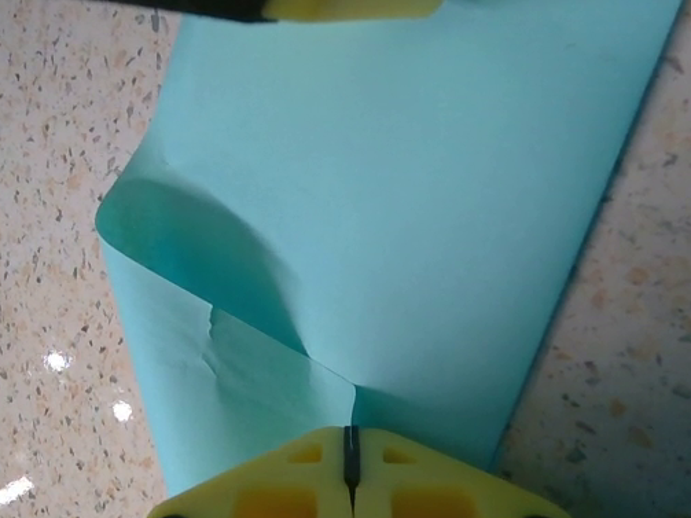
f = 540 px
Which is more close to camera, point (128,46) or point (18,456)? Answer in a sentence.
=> In the comparison between point (128,46) and point (18,456), the closer to the camera is point (128,46).
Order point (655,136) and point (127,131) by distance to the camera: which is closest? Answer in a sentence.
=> Between point (655,136) and point (127,131), the lens is nearest to point (655,136).
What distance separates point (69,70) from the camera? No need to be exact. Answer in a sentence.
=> Point (69,70) is at a depth of 6 inches.
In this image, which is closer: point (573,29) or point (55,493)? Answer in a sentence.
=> Between point (573,29) and point (55,493), the one that comes first in depth is point (573,29).
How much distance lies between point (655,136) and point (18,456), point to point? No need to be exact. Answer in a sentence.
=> The estimated distance from point (18,456) to point (655,136) is 7 inches.
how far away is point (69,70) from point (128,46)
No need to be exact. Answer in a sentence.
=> Taking depth into account, point (128,46) and point (69,70) are 1 inch apart.
